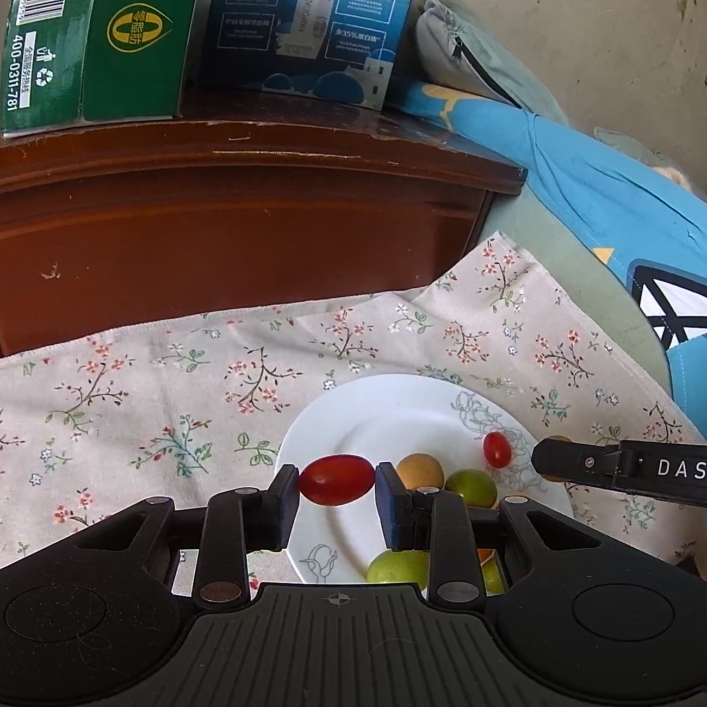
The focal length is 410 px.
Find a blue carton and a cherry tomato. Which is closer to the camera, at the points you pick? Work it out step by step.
Blue carton: pixel (332, 50), depth ≈ 36.2 cm
Cherry tomato: pixel (338, 479), depth ≈ 14.9 cm
Comparison: 14.9 < 36.2
Closer: cherry tomato
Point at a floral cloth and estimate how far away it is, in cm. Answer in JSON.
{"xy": [23, 450], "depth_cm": 20.0}
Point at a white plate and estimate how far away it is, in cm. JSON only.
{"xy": [377, 418], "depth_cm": 28.0}
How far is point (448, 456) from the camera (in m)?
0.272
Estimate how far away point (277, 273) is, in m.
0.318
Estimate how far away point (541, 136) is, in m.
0.303
